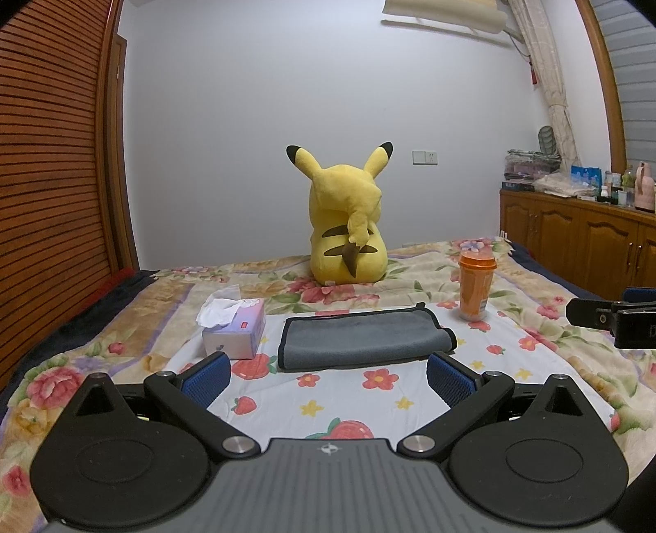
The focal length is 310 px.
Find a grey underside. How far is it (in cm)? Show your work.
Location: (354, 339)
Endpoints: (284, 346), (446, 332)
Size in the image = √((446 - 284)² + (346 - 332)²) = 163 px
True size ≈ 27.5 cm
Distance = focal length · true size / size in the image = 310 · 27.5 / 163 = 52.3 cm
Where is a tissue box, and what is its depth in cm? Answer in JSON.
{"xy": [238, 339], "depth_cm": 49.0}
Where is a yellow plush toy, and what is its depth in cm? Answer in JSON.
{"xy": [349, 252], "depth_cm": 82.7}
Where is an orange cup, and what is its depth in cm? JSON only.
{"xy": [477, 269], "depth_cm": 54.5}
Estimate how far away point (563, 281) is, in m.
0.804
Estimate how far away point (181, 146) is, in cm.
160.0
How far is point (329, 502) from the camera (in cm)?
4.4
